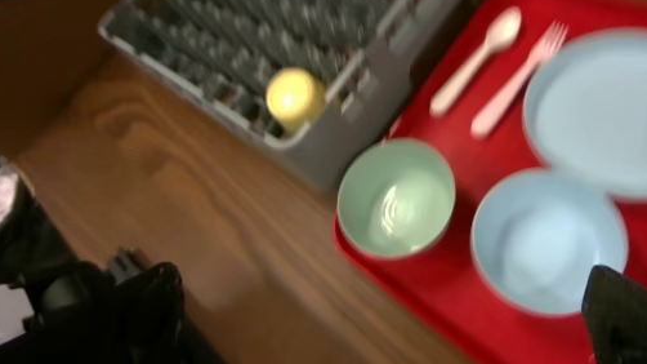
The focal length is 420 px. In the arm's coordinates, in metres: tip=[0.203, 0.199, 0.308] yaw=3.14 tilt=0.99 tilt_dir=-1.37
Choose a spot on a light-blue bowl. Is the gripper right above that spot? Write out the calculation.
Light-blue bowl: at (548, 223)
Where the gripper would land: (494, 352)
Offset right in the image ≈ 0.062 m
Offset up in the image ≈ 0.104 m
Image right, in the arm's axes = (cos(yaw), sin(yaw)) = (cos(3.14), sin(3.14)) = (-1.000, 0.002)
Image up, in the arm's axes = (-sin(yaw), cos(yaw)) = (-0.002, -1.000)
Move = offset right * image right + offset up * image up = 0.062 * (-1.000, 0.002) + 0.104 * (-0.002, -1.000) = (-0.062, -0.104) m
Target = tip + move = (0.203, 0.199) + (-0.062, -0.104) = (0.141, 0.095) m
Length of the move = sqrt((-0.062)^2 + (-0.104)^2) = 0.121 m
Lined up (within 0.02 m)? 0.121 >= 0.02, so no
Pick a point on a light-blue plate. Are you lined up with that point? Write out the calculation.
Light-blue plate: at (637, 111)
Where the gripper would land: (494, 352)
Offset right in the image ≈ 0.166 m
Offset up in the image ≈ 0.208 m
Image right, in the arm's axes = (cos(yaw), sin(yaw)) = (cos(3.14), sin(3.14)) = (-1.000, 0.002)
Image up, in the arm's axes = (-sin(yaw), cos(yaw)) = (-0.002, -1.000)
Move = offset right * image right + offset up * image up = 0.166 * (-1.000, 0.002) + 0.208 * (-0.002, -1.000) = (-0.166, -0.208) m
Target = tip + move = (0.203, 0.199) + (-0.166, -0.208) = (0.037, -0.009) m
Length of the move = sqrt((-0.166)^2 + (-0.208)^2) = 0.266 m
Lined up (within 0.02 m)? 0.266 >= 0.02, so no
